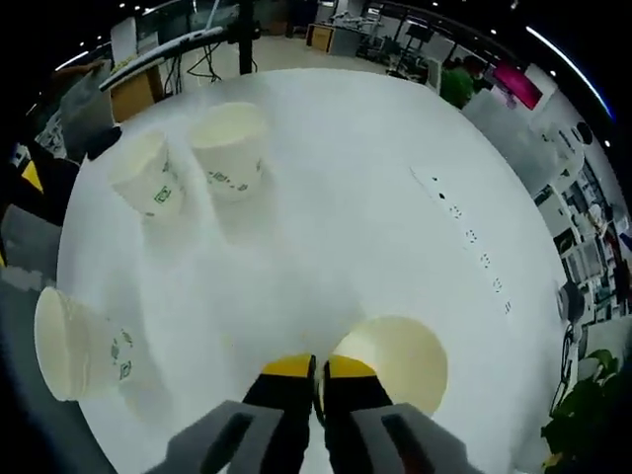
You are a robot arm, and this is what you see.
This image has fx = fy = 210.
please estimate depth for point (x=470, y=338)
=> Around 7.1in.
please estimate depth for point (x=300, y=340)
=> Around 6.2in.
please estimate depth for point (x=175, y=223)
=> Around 7.1in.
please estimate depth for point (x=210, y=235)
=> Around 7.1in.
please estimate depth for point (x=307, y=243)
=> Around 7.6in.
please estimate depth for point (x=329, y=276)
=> Around 7.3in.
